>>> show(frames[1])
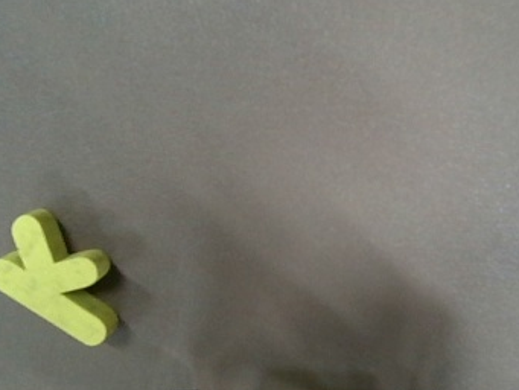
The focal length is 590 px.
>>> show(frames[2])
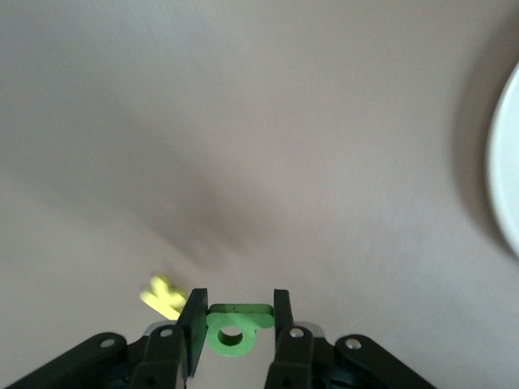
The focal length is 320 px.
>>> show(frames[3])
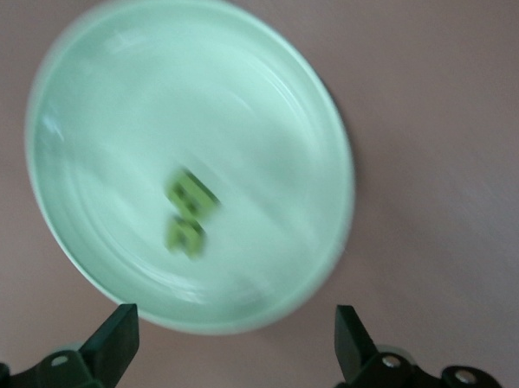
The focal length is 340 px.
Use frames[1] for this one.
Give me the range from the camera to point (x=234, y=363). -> ~15.6 centimeters
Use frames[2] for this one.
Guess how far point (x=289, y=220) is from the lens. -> ~21.6 centimeters
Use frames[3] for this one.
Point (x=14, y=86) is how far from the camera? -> ~22.7 centimeters
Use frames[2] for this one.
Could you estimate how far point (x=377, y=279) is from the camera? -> ~22.1 centimeters
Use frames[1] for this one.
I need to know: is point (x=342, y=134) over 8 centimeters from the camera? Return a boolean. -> true
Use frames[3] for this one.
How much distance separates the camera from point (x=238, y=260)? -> ~22.2 centimeters
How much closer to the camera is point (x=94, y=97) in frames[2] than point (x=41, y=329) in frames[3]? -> 8.7 centimeters
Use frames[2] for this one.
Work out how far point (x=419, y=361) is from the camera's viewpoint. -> ~23.0 centimeters
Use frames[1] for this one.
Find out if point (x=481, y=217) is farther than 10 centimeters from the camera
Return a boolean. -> true
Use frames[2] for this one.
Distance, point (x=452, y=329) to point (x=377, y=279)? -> ~6.7 centimeters
